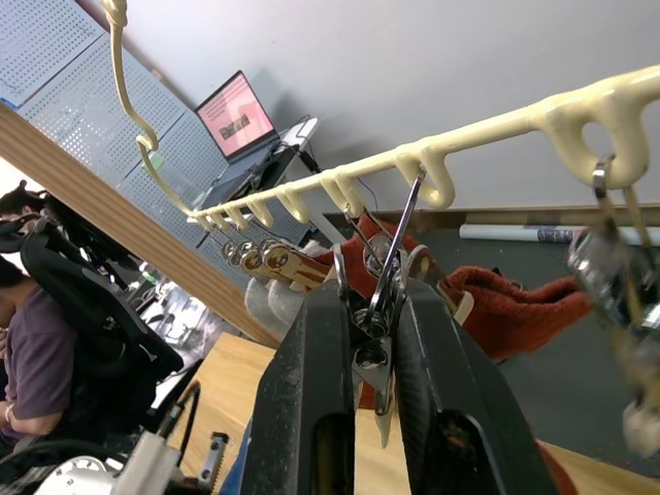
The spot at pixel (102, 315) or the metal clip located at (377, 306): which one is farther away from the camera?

The spot at pixel (102, 315)

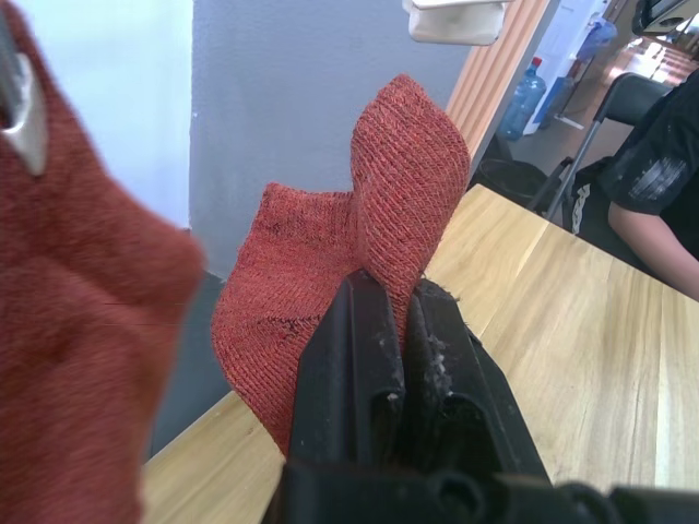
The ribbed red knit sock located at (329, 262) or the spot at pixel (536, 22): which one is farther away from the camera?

The spot at pixel (536, 22)

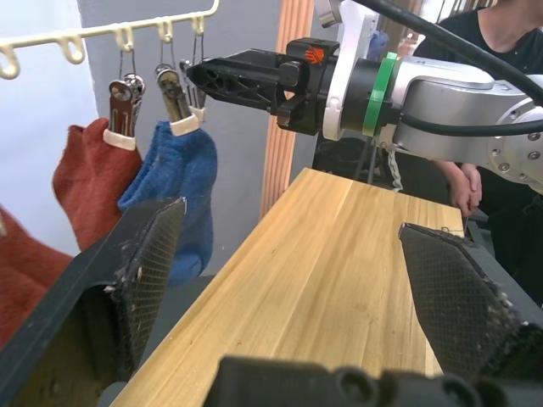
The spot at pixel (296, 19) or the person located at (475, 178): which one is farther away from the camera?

The person located at (475, 178)

